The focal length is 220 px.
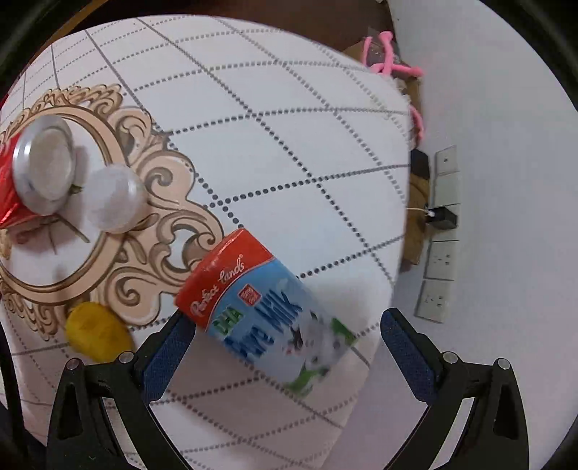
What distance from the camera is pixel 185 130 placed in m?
0.126

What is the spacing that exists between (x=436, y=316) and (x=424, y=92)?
0.705 metres

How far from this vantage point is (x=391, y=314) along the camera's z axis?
0.307 feet

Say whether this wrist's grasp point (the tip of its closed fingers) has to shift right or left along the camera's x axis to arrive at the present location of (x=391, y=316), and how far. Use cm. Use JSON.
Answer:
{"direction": "right", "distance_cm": 4.7}

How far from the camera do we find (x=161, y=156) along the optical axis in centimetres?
12.1

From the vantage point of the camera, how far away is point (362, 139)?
0.159 metres

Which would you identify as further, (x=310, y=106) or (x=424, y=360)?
(x=310, y=106)

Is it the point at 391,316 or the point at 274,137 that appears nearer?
the point at 391,316

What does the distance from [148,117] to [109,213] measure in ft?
0.257

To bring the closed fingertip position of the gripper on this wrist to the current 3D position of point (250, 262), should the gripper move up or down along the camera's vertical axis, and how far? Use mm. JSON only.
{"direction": "up", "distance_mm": 28}

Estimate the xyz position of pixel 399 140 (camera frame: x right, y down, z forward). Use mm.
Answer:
(103, -97, 171)

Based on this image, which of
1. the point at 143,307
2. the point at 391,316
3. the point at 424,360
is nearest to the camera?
the point at 424,360

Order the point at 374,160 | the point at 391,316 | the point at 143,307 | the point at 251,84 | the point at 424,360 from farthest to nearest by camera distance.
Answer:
the point at 374,160
the point at 251,84
the point at 143,307
the point at 391,316
the point at 424,360

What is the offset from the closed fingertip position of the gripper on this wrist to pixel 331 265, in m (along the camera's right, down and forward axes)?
(0.028, -0.023, 0.018)

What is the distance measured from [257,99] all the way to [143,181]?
0.324 ft

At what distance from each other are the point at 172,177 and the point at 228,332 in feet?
0.322

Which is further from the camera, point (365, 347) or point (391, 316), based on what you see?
point (365, 347)

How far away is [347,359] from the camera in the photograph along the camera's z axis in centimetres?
14.8

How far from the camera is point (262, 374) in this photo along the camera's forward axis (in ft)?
0.435

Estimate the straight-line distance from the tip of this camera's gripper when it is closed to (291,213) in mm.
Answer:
58

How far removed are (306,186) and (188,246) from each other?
85 mm

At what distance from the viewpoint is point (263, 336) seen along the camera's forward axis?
0.337ft

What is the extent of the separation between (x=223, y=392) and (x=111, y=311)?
94mm

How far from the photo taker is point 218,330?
0.097 m

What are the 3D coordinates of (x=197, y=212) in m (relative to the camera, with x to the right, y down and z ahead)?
(-0.054, -0.020, 0.127)

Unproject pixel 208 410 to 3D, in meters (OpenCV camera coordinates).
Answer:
(-0.057, 0.119, 0.120)

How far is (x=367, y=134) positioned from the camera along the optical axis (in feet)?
0.529
